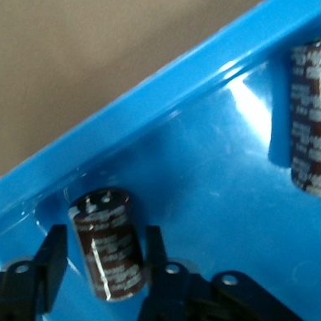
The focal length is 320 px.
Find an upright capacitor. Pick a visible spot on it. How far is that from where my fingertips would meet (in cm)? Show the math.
Where the fingertips would meet: at (105, 253), depth ≈ 16.4 cm
Upright capacitor: at (109, 252), depth ≈ 13.9 cm
Forward = object depth - fingertip depth = 13.9 - 16.4 = -2.5 cm
Right of the fingertips ≈ 0.4 cm
Down from the fingertips ≈ -1.0 cm
Total distance = √(forward² + right² + down²) = √((-2.5)² + 0.4² + (-1.0)²) = 2.7 cm
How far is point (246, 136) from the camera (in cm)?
14.9
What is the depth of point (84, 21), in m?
0.143
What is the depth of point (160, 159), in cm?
15.5
